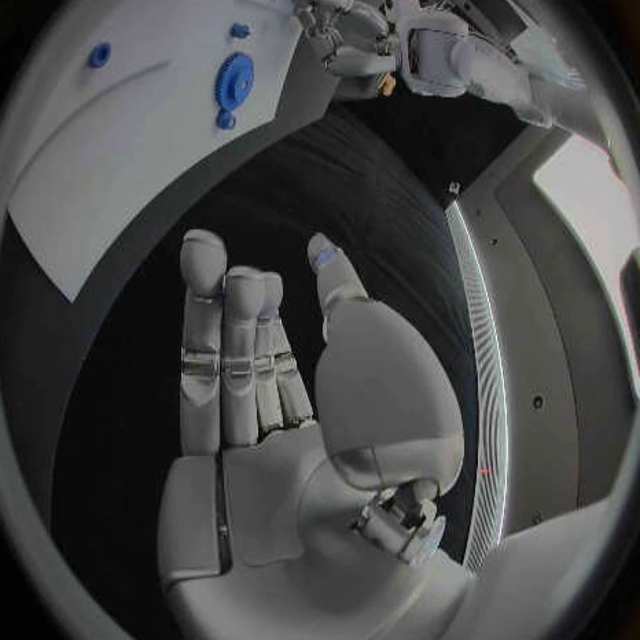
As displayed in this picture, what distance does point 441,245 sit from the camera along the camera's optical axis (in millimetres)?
1704

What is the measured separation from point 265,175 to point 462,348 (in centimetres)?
179.6

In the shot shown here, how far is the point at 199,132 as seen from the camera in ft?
0.506

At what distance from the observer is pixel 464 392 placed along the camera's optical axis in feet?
3.870

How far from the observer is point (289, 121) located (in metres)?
0.363

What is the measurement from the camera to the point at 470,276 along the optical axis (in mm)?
1625

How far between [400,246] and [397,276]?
25.9cm

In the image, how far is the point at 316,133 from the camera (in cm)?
123.3

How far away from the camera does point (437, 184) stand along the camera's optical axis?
2.101 meters

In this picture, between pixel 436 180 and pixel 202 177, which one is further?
pixel 436 180

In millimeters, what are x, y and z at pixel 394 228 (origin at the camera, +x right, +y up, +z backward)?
(576, 561, -1295)

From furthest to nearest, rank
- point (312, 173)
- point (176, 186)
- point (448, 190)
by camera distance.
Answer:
point (448, 190)
point (312, 173)
point (176, 186)

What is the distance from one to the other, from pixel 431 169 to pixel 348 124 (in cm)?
132.2

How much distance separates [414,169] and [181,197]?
2.920 m

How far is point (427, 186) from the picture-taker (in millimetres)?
2189

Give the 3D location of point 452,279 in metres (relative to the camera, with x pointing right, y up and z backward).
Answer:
(1.347, 0.327, -1.590)

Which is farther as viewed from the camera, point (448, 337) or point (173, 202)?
point (448, 337)
